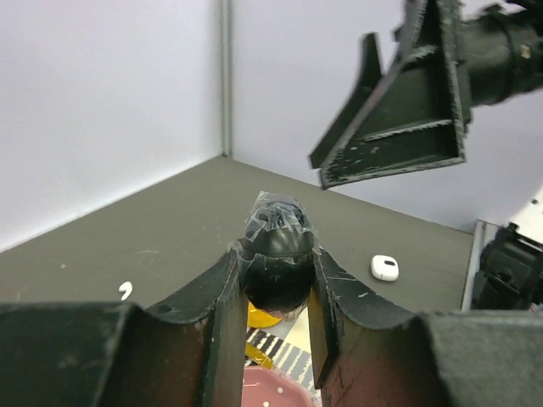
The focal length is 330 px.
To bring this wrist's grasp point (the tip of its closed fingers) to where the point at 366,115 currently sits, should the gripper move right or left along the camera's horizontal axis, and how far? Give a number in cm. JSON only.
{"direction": "right", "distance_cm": 5.2}

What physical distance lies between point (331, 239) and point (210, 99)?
0.555 m

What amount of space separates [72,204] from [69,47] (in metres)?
0.309

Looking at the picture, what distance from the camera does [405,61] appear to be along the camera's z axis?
178 millimetres

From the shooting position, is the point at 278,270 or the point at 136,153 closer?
the point at 278,270

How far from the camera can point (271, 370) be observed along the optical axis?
409mm

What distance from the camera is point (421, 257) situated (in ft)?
2.079

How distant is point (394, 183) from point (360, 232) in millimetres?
214

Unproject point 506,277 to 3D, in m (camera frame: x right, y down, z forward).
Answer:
(0.302, 0.096, 0.428)

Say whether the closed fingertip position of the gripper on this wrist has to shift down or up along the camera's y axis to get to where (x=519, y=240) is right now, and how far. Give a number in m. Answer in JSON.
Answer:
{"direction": "down", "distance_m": 0.029}

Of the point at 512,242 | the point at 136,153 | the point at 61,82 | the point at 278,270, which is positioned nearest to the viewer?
the point at 278,270

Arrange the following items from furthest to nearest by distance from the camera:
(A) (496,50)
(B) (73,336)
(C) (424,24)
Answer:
1. (A) (496,50)
2. (C) (424,24)
3. (B) (73,336)

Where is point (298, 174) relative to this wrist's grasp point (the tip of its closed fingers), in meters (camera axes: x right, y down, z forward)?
(0.063, -0.105, 0.804)

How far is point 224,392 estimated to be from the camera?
0.077 meters

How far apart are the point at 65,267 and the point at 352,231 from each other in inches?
21.08

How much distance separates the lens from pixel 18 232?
2.018 feet

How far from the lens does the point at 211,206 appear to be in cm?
75.3

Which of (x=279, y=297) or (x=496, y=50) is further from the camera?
(x=496, y=50)

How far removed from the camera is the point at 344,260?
0.613m

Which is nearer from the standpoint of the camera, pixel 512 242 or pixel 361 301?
pixel 361 301

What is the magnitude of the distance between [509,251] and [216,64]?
823 millimetres

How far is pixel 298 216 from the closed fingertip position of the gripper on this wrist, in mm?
36

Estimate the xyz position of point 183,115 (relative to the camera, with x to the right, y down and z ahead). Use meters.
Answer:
(-0.247, -0.237, 0.886)

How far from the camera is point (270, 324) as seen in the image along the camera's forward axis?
1.526 ft

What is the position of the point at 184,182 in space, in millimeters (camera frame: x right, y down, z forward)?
(-234, -55, 849)

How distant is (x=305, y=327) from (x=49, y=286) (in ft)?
1.317

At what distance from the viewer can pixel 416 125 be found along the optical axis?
0.189 meters
